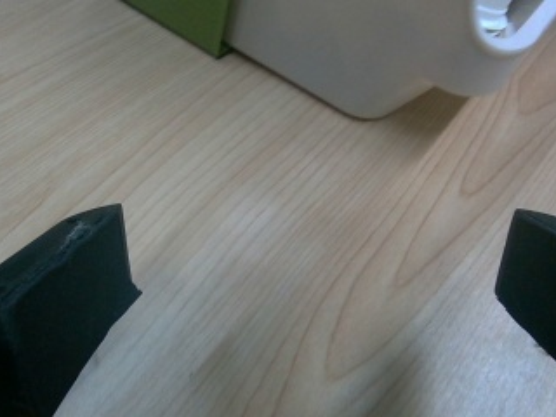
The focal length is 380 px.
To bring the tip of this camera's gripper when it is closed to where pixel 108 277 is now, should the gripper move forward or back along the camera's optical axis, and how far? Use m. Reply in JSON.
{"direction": "back", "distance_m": 0.035}

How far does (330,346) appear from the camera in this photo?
0.12 meters

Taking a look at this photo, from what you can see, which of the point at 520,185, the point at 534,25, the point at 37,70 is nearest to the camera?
the point at 534,25

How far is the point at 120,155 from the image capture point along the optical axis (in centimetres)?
17.1

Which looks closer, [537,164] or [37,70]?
[537,164]

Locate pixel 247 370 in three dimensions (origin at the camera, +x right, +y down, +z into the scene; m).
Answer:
(-0.010, 0.052, 0.121)

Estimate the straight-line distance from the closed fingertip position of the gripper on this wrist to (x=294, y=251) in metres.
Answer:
0.03

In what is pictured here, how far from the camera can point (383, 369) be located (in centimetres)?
11.9

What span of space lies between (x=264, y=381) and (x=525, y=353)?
0.274 feet

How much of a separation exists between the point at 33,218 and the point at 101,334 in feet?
0.35

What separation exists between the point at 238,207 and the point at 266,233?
0.02 meters

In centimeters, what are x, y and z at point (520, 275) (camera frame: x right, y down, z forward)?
(5.1, 1.4, 7.9)

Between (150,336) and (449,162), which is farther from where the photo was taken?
(449,162)

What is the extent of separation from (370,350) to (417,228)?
50 mm

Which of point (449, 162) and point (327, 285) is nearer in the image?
point (327, 285)

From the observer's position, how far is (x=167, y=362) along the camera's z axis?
0.12 metres

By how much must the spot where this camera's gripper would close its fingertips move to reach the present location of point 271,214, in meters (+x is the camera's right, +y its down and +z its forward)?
(-0.013, -0.004, 0.038)

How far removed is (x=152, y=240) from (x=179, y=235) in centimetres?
1.1

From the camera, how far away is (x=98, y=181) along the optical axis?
16.3 centimetres

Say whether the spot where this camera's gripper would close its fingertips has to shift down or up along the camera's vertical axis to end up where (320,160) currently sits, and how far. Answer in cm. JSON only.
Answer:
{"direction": "up", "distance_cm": 2.7}

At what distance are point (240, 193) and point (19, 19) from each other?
20.0cm

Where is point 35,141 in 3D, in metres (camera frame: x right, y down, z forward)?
(-0.116, -0.032, 0.178)

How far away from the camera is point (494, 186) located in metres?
0.15

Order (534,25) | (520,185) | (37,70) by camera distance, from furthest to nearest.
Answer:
(37,70), (520,185), (534,25)

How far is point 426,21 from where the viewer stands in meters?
0.12

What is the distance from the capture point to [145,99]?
19.0 cm

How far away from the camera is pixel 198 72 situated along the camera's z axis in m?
0.20
